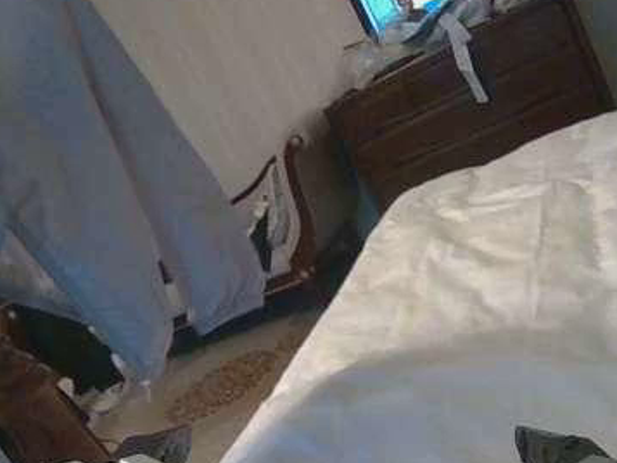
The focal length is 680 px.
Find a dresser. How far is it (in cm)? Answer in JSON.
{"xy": [417, 126], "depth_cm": 312.2}
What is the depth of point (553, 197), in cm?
116.6
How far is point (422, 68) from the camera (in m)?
3.01
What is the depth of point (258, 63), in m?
3.74
